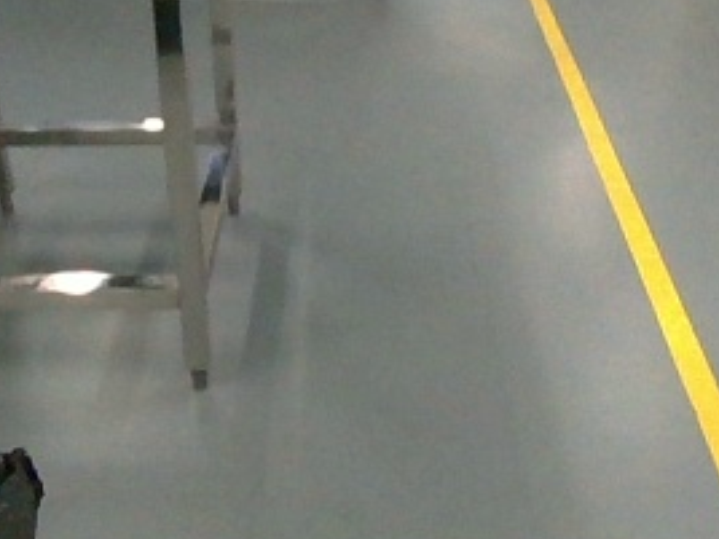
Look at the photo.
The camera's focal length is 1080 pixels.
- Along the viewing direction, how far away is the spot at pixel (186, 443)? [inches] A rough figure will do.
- 63 inches
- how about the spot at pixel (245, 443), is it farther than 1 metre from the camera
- Yes
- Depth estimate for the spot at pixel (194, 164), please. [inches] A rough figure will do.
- 59 inches
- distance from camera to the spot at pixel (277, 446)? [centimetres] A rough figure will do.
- 160 centimetres
